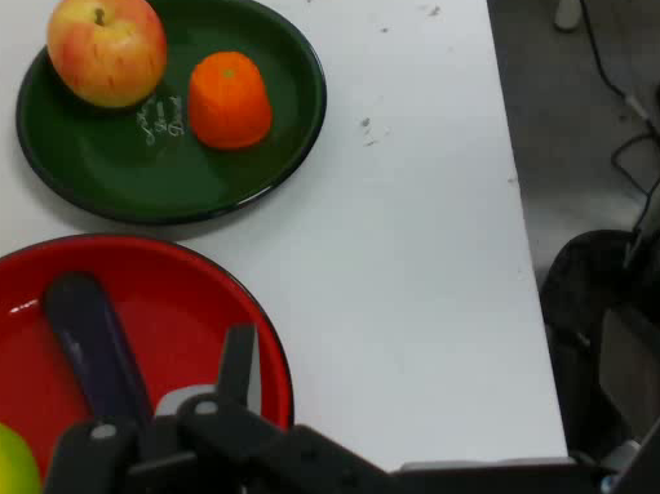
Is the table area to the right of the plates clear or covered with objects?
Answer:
Mostly clear, with a few small marks
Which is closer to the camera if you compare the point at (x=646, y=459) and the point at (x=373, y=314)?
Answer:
the point at (x=646, y=459)
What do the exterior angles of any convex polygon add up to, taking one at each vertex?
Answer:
They always add up to 360 degrees.
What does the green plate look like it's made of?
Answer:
It looks like enamel-coated metal with a dark rim.
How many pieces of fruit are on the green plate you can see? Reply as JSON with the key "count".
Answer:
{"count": 2}
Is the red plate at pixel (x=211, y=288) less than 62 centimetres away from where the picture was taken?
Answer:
yes
